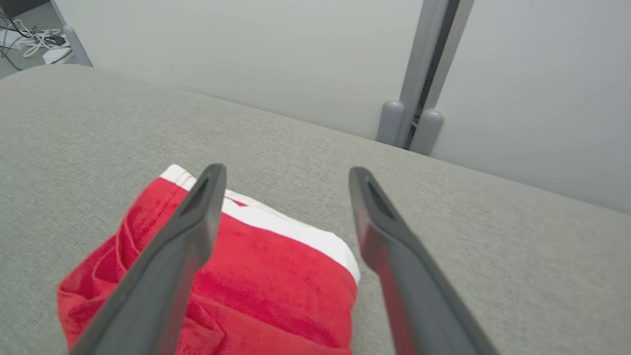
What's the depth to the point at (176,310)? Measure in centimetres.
6.6 centimetres

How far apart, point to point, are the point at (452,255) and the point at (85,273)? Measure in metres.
0.244 metres

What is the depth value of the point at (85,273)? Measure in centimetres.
15.7 centimetres

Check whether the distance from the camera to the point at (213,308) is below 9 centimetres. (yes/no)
no

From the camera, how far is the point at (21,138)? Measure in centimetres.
32.4 centimetres

